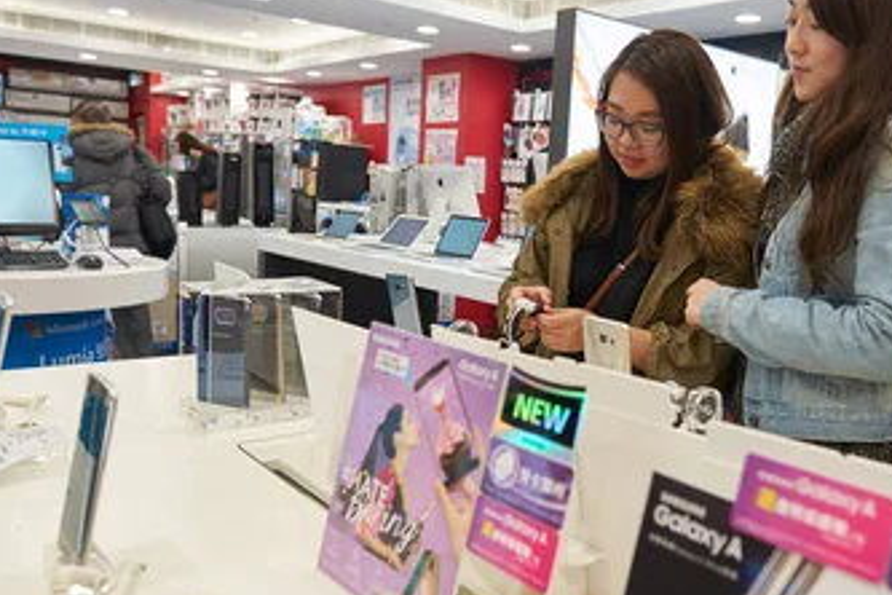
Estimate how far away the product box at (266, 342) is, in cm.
152.0
